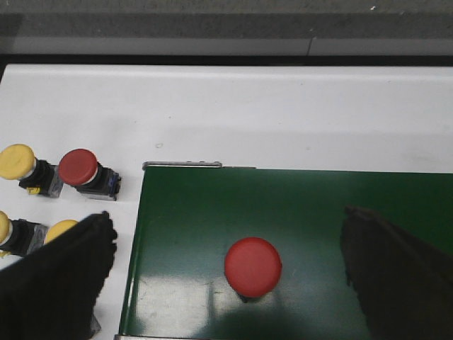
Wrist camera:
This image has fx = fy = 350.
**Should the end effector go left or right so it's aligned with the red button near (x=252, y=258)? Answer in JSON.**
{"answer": "right"}

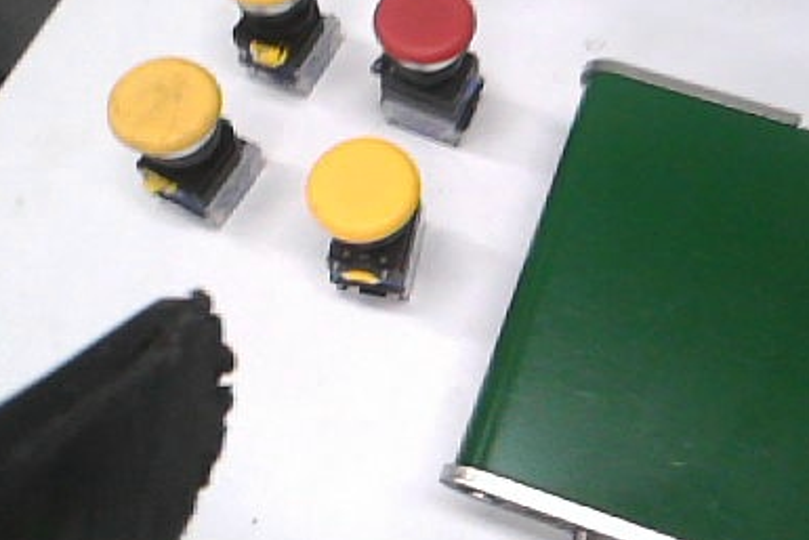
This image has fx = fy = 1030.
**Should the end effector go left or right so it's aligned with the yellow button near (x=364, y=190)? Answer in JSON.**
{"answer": "left"}

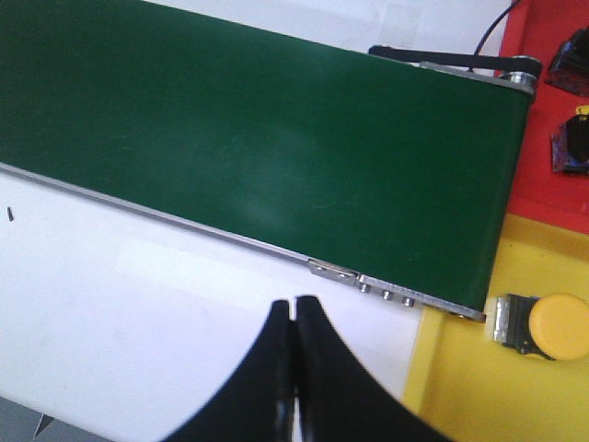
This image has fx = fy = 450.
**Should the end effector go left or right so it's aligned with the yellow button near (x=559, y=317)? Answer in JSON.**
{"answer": "right"}

